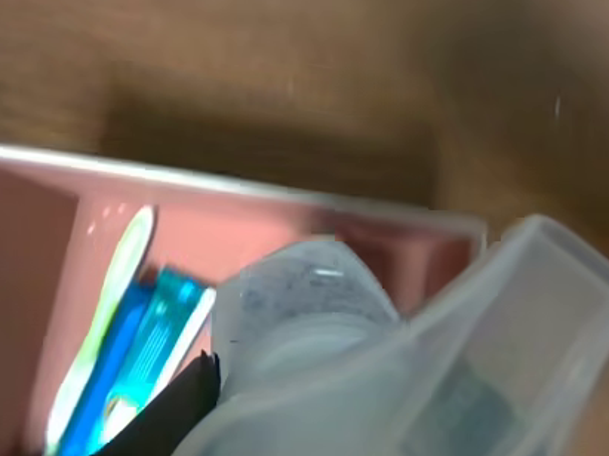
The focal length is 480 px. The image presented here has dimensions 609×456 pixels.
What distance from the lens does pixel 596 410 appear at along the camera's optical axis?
9.29 inches

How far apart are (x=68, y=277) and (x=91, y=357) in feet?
0.144

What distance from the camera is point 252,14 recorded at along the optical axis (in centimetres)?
27.5

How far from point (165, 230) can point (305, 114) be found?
98 mm

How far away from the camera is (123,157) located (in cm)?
26.5

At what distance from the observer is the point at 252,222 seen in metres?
0.250

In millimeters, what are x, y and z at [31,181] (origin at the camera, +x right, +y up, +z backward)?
(-115, 20, -209)

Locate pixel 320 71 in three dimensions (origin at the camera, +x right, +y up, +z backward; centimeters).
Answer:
(0.9, 8.8, -26.9)

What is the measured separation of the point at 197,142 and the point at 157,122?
2.5 centimetres

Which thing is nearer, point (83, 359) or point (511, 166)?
point (83, 359)

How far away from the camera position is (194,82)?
26.9cm

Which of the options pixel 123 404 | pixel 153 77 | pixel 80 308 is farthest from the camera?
pixel 153 77

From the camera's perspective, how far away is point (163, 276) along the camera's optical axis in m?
0.247

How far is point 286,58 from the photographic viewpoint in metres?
0.270

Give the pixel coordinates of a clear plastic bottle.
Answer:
[424, 357]

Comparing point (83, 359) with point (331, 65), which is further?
point (331, 65)

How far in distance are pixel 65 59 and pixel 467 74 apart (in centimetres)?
22.6

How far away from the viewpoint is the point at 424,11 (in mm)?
272
